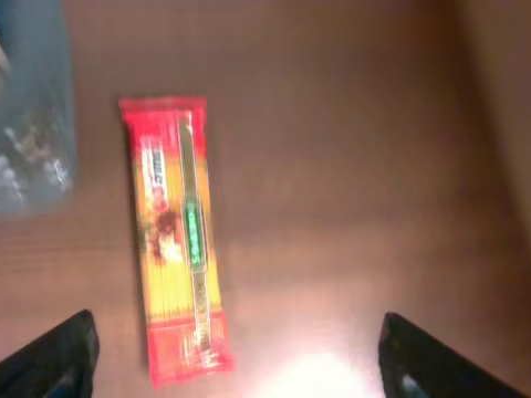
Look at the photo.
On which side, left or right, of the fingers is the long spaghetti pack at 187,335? left
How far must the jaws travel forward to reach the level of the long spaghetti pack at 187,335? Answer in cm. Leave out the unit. 21.4
